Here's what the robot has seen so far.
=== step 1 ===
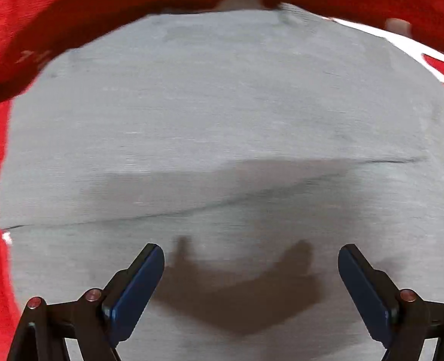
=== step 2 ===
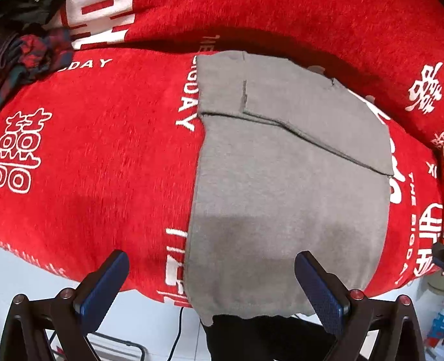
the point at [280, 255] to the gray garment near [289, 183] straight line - 108 mm.
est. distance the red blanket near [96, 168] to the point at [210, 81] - 233 mm.
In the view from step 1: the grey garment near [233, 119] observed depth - 148 mm.
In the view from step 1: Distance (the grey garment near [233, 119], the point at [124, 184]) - 84 mm.
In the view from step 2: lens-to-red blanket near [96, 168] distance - 266 mm.
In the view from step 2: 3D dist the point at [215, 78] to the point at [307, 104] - 175 mm.
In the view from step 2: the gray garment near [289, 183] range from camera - 290 mm.
